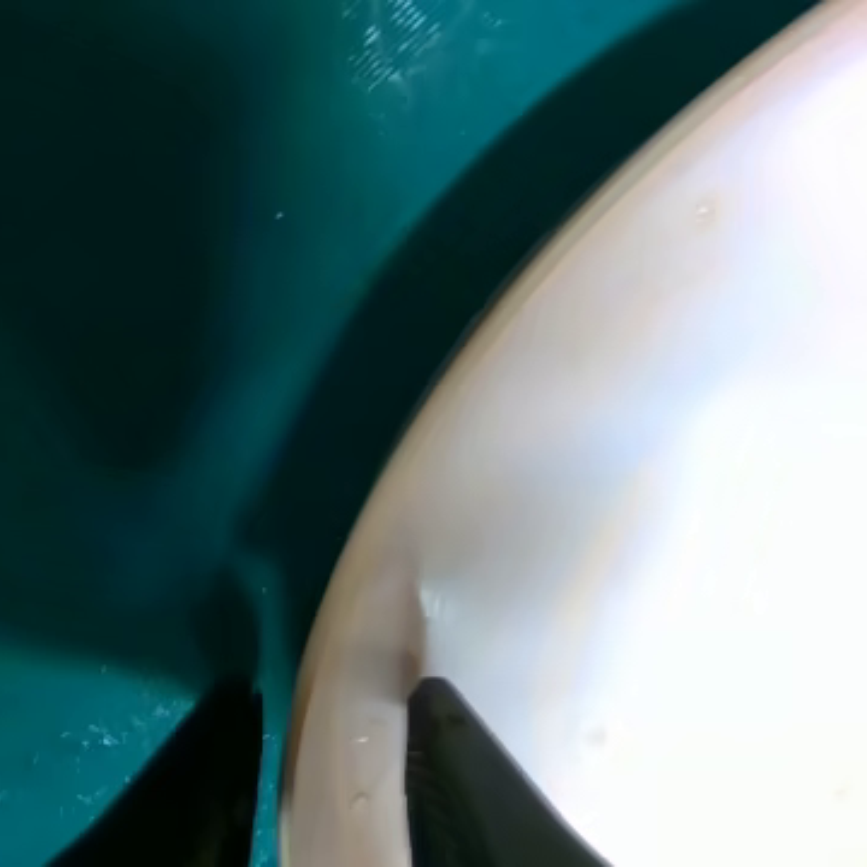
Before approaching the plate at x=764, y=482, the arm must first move 56 mm to the right and 23 mm up.
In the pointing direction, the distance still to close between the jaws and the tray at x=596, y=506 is 12 mm.
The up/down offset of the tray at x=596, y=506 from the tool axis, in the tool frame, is 22 mm up.
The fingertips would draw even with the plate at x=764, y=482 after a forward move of 16 mm.
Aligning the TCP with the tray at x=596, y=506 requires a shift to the right.
